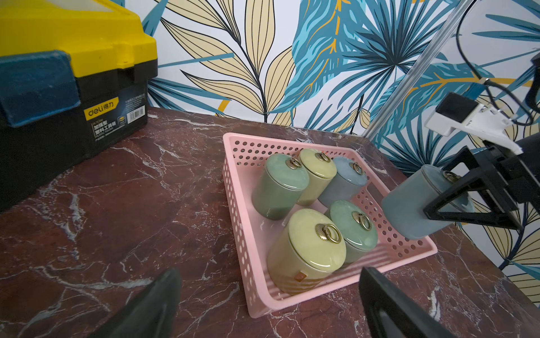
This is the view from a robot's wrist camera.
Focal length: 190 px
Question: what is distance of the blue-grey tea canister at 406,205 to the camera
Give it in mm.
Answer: 293 millimetres

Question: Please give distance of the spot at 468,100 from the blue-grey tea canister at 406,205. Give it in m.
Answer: 0.149 metres

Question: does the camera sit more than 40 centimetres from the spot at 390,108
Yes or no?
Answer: yes

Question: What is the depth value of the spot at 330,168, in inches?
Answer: 14.1 inches

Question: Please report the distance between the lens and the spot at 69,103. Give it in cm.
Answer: 21.5 centimetres

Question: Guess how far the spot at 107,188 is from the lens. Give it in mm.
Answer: 276 millimetres

